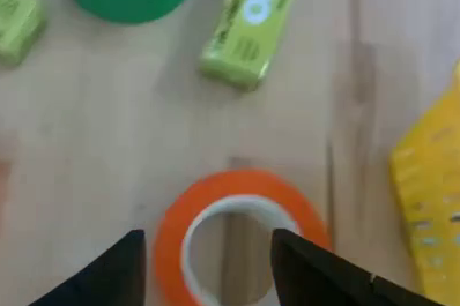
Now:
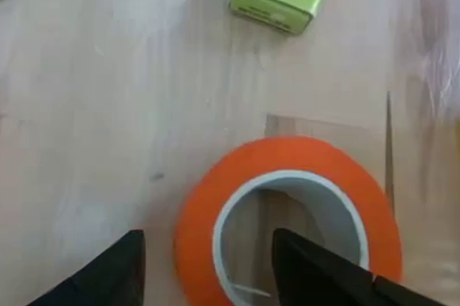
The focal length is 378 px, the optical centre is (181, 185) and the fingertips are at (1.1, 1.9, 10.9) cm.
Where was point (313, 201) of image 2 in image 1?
[266, 222]
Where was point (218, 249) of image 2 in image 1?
[188, 261]
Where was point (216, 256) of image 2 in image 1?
[186, 267]
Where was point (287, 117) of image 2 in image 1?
[244, 157]
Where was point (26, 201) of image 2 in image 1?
[34, 230]
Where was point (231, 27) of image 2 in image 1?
[200, 85]
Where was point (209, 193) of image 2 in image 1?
[179, 215]
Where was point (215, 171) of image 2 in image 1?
[184, 196]
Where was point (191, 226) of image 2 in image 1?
[164, 243]
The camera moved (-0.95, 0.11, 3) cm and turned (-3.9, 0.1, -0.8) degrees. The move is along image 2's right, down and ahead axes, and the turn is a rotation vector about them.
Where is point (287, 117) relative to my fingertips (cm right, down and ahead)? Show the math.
Match in image 1: (244, 157)
Lens distortion: small
With the camera's turn undone = (244, 157) rotated by (3.9, -0.1, 0.8) degrees = (244, 132)
Parallax in x = 244 - 287 = -43 px
Pixels from centre = 244 - 181 = 63 px
Depth = (focal length × move right - pixels from centre × move ahead) / parallax = (378 × (-0.95) - 63 × 3) / (-43) = (-359.1 - 189) / (-43) = -548.1 / (-43) = 12.7 cm
Right of the camera = (x - centre x) × depth / focal length = (287 - 181) × 12.7 / 378 = 3.6 cm
Down from the camera = (y - centre y) × depth / focal length = (117 - 185) × 12.7 / 378 = -2.3 cm
Offset = (right, down, depth) - fingertips = (3.6, -2.3, 12.7) - (1.1, 1.9, 10.9) = (2.5, -4.2, 1.8) cm
Between the fingers? no
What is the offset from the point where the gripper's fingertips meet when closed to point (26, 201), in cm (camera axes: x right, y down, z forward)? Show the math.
Match in image 1: (34, 230)
Lens distortion: small
With the camera's turn undone = (34, 230) rotated by (3.9, -0.1, 0.8) degrees = (34, 202)
Parallax in x = 34 - 26 = 8 px, too small to triangulate
Estimated depth ≈ 12.0 cm
Right of the camera = (x - centre x) × depth / focal length = (26 - 181) × 12.0 / 378 = -4.9 cm
Down from the camera = (y - centre y) × depth / focal length = (201 - 185) × 12.0 / 378 = 0.5 cm
Offset = (right, down, depth) - fingertips = (-4.9, 0.5, 12.0) - (1.1, 1.9, 10.9) = (-6.0, -1.4, 1.1) cm
Between the fingers? no
